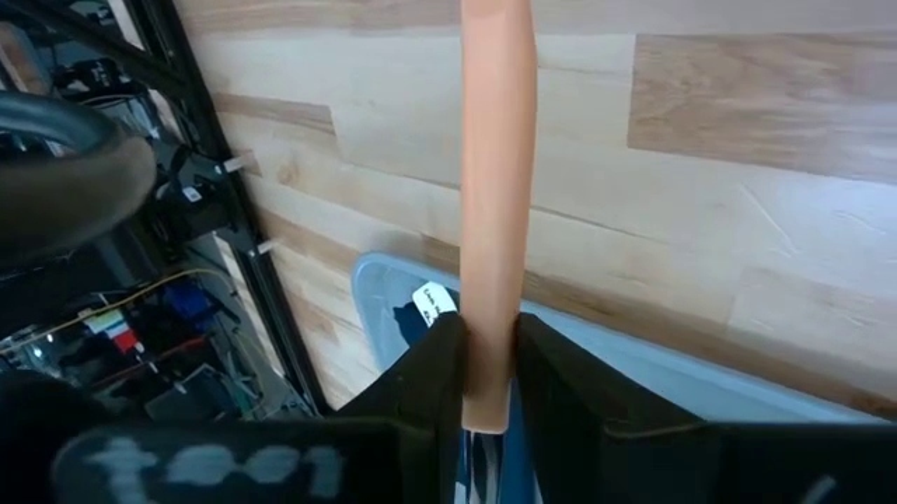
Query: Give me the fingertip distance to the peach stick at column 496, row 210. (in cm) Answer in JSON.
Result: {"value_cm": 3.5}
